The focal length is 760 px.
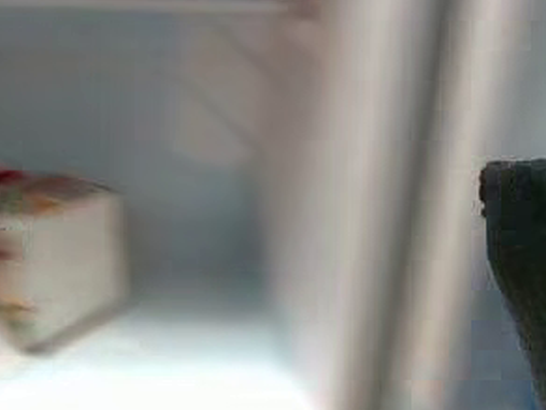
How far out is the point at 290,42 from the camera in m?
0.411

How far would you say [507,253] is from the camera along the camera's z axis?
100 mm

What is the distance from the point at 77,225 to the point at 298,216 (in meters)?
0.115

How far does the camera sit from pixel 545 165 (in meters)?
0.095

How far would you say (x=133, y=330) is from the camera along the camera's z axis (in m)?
0.412

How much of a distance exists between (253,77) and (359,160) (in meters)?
0.156

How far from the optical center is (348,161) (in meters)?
0.327

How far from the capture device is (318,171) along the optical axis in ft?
1.218

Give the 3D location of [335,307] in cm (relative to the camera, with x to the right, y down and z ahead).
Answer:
(2.6, 4.4, 34.9)

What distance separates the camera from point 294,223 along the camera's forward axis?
41.3 centimetres

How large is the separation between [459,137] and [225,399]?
0.617 ft

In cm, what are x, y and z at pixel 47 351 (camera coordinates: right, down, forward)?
(-11.6, 7.5, 38.7)

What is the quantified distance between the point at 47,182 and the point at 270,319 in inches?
5.68

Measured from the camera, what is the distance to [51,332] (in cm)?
38.4

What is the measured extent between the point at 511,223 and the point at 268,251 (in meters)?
0.369

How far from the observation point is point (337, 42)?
337mm

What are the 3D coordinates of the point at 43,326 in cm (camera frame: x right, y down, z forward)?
(-11.6, 6.1, 38.0)

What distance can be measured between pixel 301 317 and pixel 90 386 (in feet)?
0.367
